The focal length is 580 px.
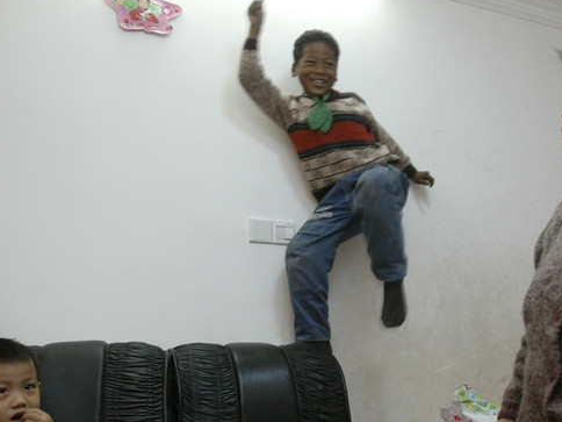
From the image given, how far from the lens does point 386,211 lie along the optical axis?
2.02 m

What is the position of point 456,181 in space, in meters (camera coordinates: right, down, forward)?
(0.78, -0.13, 2.55)

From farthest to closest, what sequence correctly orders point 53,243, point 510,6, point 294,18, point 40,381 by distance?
1. point 510,6
2. point 294,18
3. point 53,243
4. point 40,381

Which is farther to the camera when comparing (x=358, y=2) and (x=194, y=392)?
(x=358, y=2)

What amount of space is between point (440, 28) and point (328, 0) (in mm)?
580

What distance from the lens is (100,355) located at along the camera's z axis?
1.58 m

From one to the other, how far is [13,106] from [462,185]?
5.90ft

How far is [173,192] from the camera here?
207cm

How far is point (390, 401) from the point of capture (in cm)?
215

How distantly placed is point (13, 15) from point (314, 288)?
1.39 metres

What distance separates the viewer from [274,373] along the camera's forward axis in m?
1.69

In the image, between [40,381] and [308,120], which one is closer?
[40,381]

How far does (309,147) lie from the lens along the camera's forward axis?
7.22 ft

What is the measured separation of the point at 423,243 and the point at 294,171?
2.06 ft

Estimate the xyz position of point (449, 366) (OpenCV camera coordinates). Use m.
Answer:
(0.69, 0.63, 2.31)

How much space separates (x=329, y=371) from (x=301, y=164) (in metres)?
0.84

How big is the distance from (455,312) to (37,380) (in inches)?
64.2

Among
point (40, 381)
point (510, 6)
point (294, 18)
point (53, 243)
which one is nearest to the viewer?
point (40, 381)

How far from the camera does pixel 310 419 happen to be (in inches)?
65.1

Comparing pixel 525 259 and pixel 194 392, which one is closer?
pixel 194 392

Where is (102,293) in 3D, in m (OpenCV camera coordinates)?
(-0.58, 0.27, 1.91)

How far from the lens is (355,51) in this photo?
2.53m

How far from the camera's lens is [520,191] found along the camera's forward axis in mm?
2709
